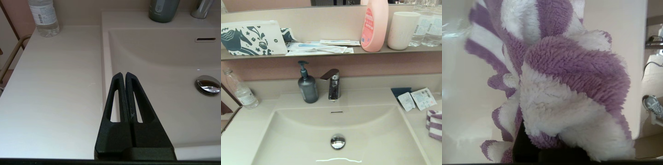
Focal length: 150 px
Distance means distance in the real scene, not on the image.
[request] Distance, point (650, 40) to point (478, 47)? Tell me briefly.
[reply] About 1314 mm apart.
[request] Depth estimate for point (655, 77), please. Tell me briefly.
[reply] Roughly 1267 mm from the viewpoint.
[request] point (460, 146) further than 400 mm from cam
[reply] no
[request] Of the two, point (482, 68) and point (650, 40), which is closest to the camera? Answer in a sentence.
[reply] Point (482, 68) is in front.
